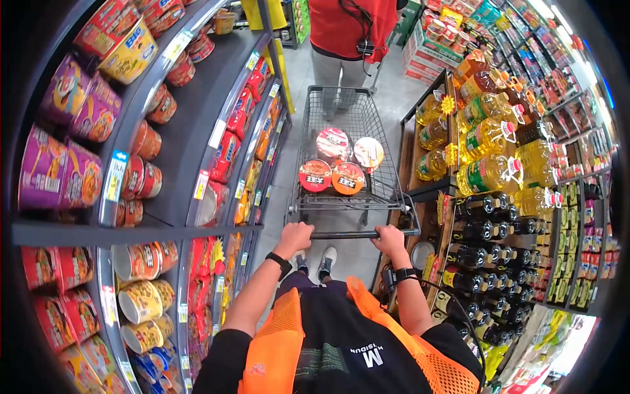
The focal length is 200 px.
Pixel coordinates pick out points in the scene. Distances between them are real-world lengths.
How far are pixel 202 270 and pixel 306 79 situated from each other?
5.906 ft

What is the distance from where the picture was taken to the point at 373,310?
0.444 m

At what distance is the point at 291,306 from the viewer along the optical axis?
0.444 m

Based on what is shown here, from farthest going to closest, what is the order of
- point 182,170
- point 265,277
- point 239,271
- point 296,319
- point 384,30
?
point 239,271
point 384,30
point 182,170
point 265,277
point 296,319

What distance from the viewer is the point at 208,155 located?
56.4cm

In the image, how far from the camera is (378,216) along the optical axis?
5.156ft

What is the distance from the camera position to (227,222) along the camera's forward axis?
2.772 ft

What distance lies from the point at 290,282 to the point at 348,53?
1130 millimetres

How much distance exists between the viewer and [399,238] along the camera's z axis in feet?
2.025

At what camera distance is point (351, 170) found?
0.877 metres

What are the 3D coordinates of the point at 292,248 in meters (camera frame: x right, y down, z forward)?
(-0.074, 0.153, 0.578)

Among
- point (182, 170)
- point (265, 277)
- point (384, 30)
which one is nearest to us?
point (265, 277)

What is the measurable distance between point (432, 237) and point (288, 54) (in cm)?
217.8

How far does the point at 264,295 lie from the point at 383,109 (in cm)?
179.0

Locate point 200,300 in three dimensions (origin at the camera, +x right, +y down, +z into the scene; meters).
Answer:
(-0.513, 0.459, 0.690)

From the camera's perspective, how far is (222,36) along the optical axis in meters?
0.618

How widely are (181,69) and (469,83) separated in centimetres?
127.1

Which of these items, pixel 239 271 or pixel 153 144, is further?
pixel 239 271

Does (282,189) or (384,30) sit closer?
(384,30)

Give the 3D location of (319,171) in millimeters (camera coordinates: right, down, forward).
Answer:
(8, -107, 871)

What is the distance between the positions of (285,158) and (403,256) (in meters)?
1.268

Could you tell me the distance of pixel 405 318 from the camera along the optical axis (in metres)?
0.440

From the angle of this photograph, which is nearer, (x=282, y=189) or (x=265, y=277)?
(x=265, y=277)
